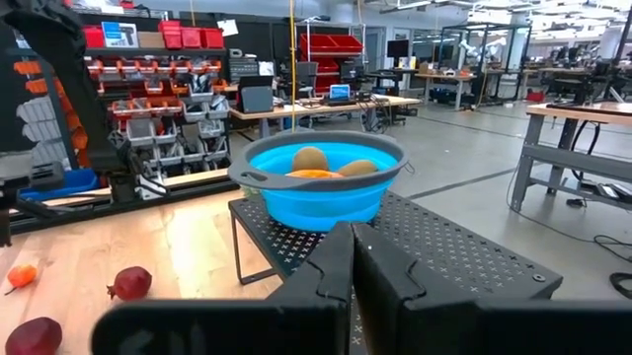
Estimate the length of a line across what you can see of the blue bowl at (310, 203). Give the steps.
True size ~ 15.7 cm
Opposite edges: (237, 181), (391, 181)
Size in pixels = 391 - 237 = 154 px
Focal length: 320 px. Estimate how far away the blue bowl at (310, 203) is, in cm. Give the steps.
Depth = focal length * true size / size in pixels = 320 * 15.7 / 154 = 32.6 cm
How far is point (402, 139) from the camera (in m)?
4.720
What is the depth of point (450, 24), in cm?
597.5
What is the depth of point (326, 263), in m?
0.072
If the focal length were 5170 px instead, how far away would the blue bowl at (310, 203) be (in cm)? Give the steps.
Depth = focal length * true size / size in pixels = 5170 * 15.7 / 154 = 527.1 cm
